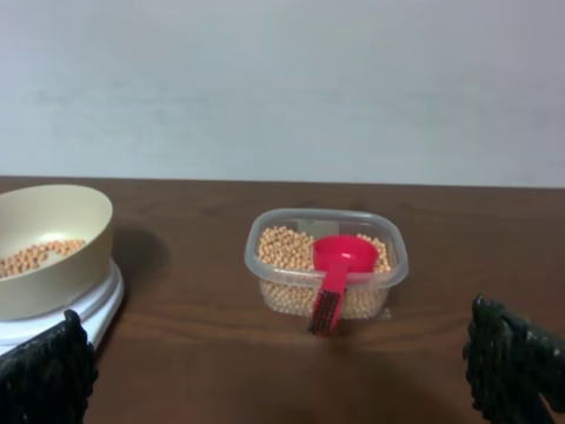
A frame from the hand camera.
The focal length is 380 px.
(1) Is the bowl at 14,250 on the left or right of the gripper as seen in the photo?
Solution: left
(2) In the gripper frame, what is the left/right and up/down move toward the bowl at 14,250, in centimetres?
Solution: left 28.2 centimetres; down 14.2 centimetres
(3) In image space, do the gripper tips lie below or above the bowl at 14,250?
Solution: below
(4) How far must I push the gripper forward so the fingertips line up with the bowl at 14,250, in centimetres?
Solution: 28.7 centimetres
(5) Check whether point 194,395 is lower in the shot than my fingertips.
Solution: yes
